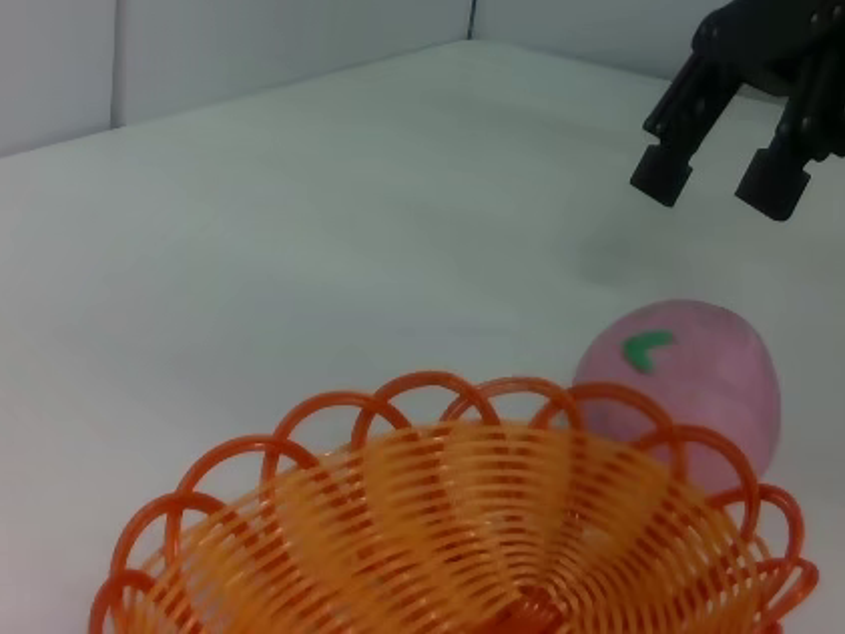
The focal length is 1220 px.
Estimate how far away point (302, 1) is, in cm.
73.1
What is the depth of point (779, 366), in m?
0.455
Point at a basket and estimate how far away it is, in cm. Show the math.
Position in the image: (484, 522)
Endpoints: (151, 503), (793, 503)
Size in the image = 793 - 151 = 642 px
Physical size ≈ 16.2 cm
Distance from the camera = focal length * physical size / size in the image = 1220 * 16.2 / 642 = 30.8 cm
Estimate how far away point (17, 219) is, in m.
0.508
